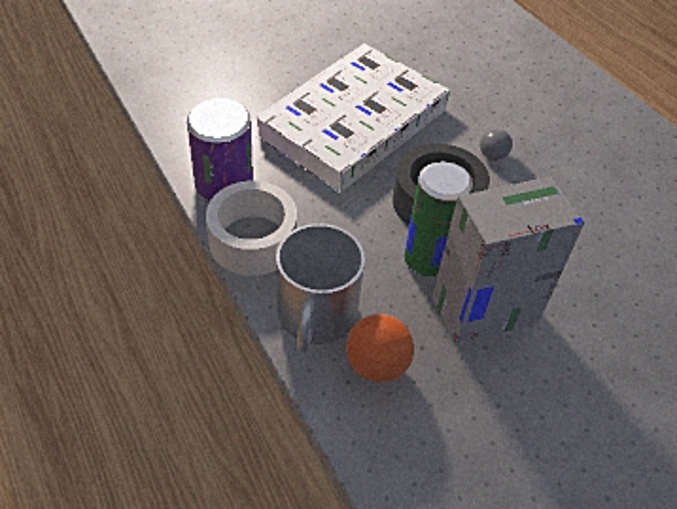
Input: The spot at [250, 377] or the ball @ [381, 349]: which one is nearer the camera?
Output: the ball @ [381, 349]
Input: how far away is the ball @ [381, 349] from the book @ [350, 116]
In metres, please.
Output: 0.363 meters
Input: Straight-line distance, the box @ [503, 258] to the spot at [148, 262]? In metres, please.
Output: 1.185 meters
Input: Report the depth value at the book @ [350, 116]. In metres, please.
Output: 0.978 meters
Input: Along the viewing direction, how far away is the box @ [503, 258]? In metres, please.
Output: 0.713 meters
Input: distance camera the spot at [297, 48]
In metres, please.
Output: 1.121 meters
Input: Please report the distance between the lens and the spot at [282, 140]. In metres, please.
Output: 0.963 meters
